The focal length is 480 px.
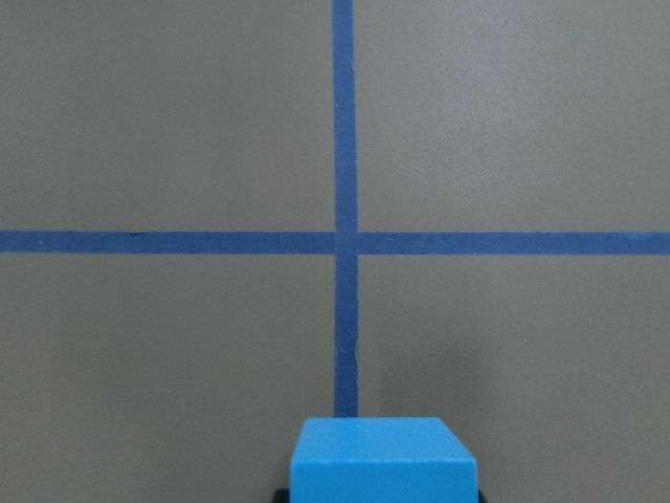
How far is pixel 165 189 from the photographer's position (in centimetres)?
21.9

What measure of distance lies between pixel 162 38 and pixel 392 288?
0.531 ft

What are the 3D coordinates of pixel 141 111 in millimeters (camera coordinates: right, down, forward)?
(-90, -65, 226)

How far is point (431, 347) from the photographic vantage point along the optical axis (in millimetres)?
203

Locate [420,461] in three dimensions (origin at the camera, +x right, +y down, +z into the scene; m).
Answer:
(0.023, 0.056, 0.128)

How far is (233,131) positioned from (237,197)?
1.25 inches

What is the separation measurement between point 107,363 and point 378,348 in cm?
11.5

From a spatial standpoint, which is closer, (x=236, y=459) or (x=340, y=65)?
(x=236, y=459)

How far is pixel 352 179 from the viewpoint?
0.218m

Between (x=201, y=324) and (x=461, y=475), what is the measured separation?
0.407ft

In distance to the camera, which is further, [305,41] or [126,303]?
[305,41]

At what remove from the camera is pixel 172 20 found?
0.234 metres

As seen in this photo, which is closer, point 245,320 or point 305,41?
point 245,320

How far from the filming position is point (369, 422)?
161mm

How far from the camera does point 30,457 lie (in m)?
0.199

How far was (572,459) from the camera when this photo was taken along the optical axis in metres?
0.194

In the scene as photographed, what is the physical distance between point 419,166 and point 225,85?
3.87 inches

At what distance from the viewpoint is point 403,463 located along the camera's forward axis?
0.127 metres

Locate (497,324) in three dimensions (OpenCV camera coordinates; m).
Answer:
(0.069, 0.032, 0.205)

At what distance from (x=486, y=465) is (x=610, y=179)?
0.135 metres

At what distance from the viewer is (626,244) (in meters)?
0.210
